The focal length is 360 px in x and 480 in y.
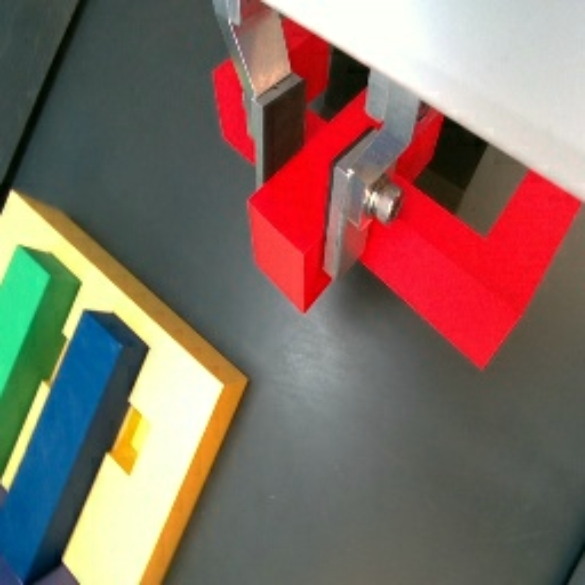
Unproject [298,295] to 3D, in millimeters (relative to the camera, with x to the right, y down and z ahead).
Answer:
(5, 0, 154)

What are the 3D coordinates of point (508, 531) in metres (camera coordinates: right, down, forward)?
(0.150, 0.120, 0.239)

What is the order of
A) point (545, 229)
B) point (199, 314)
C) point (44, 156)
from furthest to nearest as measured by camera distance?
1. point (44, 156)
2. point (199, 314)
3. point (545, 229)

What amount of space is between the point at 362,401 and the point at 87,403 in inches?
7.52

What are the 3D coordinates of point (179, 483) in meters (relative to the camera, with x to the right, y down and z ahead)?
(-0.072, 0.096, 0.243)

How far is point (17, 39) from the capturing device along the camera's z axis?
13.55 inches

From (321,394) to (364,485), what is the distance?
59 millimetres

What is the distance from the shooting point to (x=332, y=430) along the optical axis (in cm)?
27.3

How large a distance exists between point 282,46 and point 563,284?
22.8 centimetres

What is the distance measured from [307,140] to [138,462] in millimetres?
202

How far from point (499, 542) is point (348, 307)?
0.515 feet

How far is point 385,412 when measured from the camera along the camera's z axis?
26.4 centimetres

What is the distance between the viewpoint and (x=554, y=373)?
239mm

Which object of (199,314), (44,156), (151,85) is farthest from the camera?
(44,156)

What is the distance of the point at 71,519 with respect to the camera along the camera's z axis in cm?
25.5

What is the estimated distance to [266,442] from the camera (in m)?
0.284

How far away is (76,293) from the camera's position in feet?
0.904

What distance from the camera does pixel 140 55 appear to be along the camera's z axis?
345mm

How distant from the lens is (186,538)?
294mm

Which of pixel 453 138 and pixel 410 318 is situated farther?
pixel 410 318

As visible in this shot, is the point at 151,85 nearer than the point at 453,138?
No

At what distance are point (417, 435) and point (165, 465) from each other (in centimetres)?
17.9
